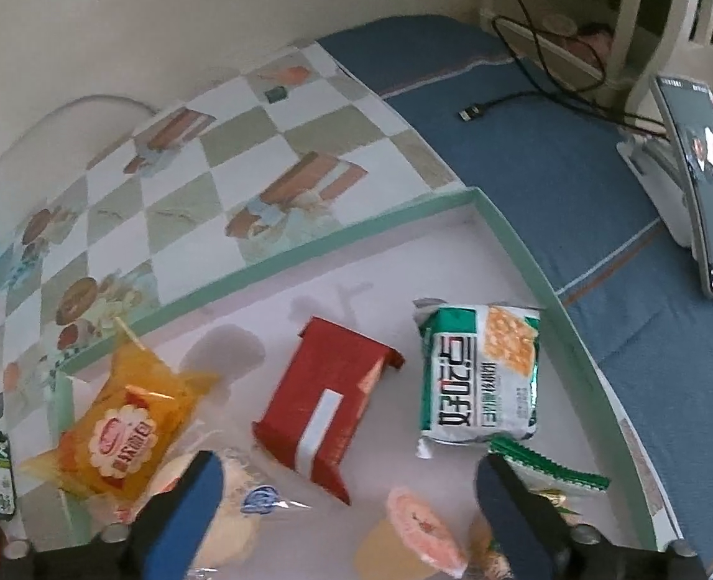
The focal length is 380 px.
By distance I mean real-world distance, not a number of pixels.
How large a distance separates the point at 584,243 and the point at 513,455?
15.0 centimetres

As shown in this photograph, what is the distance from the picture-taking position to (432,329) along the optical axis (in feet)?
0.56

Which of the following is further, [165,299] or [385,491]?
[165,299]

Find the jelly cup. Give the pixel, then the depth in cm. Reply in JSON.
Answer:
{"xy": [411, 544], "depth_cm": 11.0}

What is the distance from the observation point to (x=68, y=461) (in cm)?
13.9

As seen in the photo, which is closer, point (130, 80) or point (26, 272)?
point (26, 272)

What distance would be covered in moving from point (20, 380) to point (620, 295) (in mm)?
459

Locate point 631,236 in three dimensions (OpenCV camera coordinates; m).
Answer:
(0.190, -0.045, 0.215)

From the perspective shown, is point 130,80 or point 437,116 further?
point 130,80

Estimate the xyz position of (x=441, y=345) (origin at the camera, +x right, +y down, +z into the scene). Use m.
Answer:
(0.038, 0.024, 0.165)

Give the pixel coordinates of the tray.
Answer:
(557, 292)

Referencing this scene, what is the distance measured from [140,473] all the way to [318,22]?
1.554 ft

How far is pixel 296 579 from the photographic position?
14.5 cm

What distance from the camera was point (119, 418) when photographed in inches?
5.85

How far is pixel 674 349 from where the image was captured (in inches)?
6.89

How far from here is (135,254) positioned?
26.2 centimetres

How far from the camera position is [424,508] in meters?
0.15

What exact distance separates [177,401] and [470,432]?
0.14 metres

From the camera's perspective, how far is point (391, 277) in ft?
0.71
